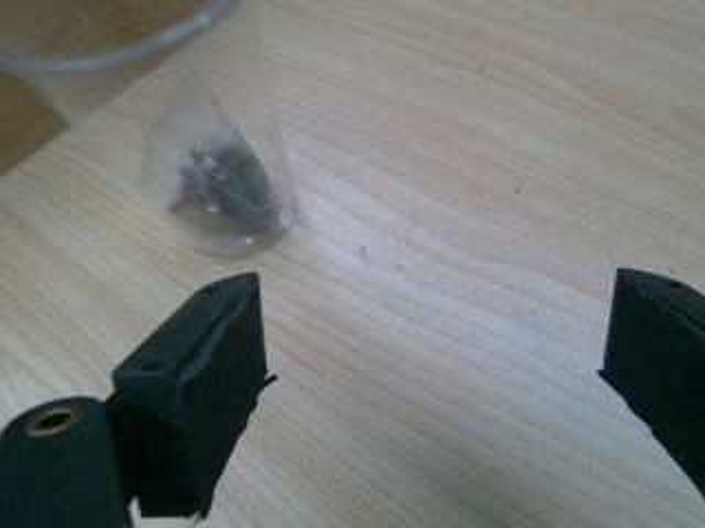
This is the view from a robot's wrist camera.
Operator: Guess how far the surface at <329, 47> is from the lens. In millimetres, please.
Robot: 252
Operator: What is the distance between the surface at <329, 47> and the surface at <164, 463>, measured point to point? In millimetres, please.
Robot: 233
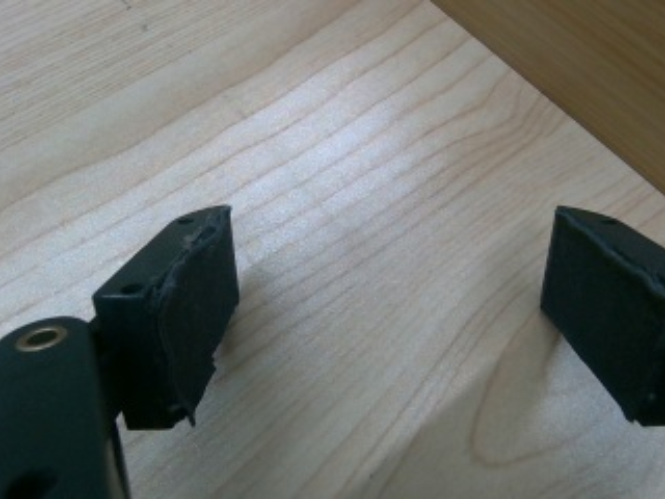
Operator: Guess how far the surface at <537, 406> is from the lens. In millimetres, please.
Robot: 91
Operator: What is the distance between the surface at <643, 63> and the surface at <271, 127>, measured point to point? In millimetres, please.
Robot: 90
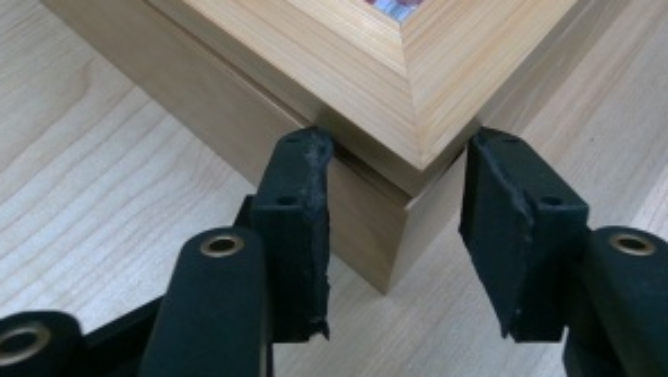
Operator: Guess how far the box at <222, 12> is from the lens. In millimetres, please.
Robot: 108
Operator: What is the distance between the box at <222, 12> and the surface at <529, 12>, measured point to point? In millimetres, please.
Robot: 64
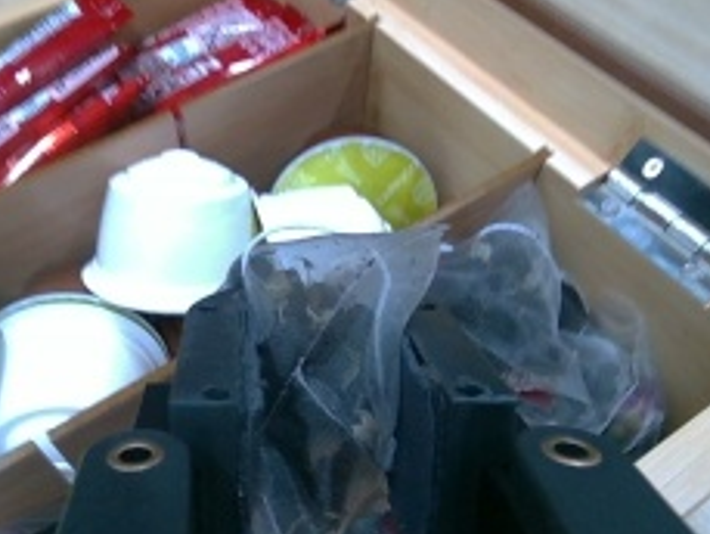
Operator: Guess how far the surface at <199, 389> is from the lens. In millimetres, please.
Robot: 72
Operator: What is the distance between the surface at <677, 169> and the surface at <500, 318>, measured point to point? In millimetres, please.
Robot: 57
